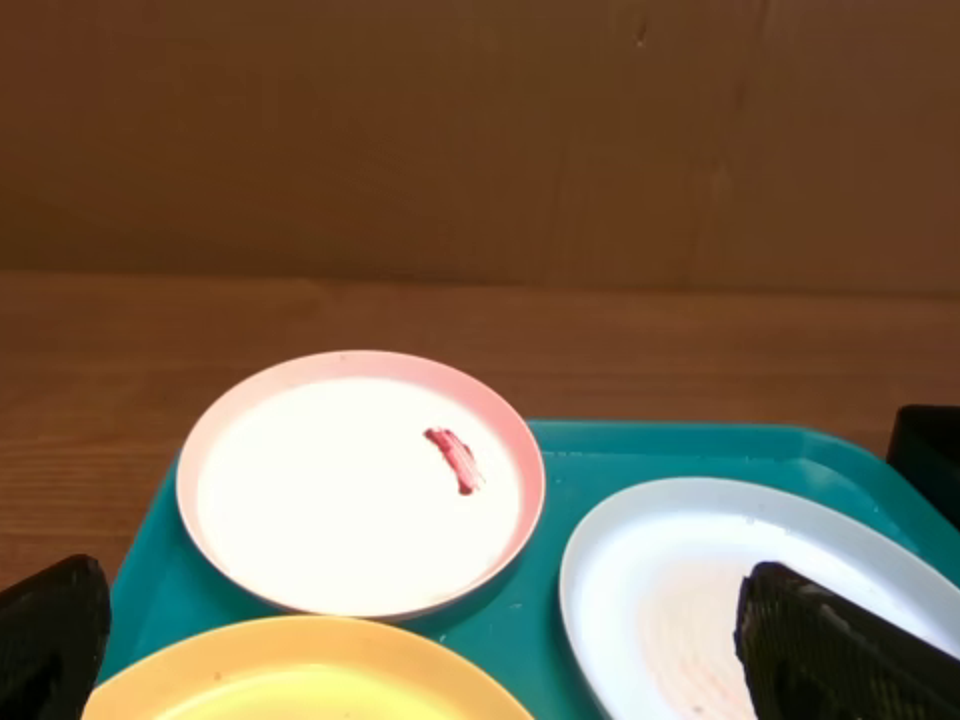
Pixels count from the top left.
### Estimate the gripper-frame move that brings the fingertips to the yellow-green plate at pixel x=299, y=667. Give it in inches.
Move the gripper 1.9 inches to the left, 5.8 inches down and 4.1 inches forward.

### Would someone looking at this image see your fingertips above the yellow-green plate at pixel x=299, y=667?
Yes.

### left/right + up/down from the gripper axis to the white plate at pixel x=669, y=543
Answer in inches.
To center the white plate at pixel x=669, y=543 on the tool axis, the gripper moves 4.8 inches to the right and 6.0 inches down.

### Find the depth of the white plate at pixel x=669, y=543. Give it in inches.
12.8 inches or so.

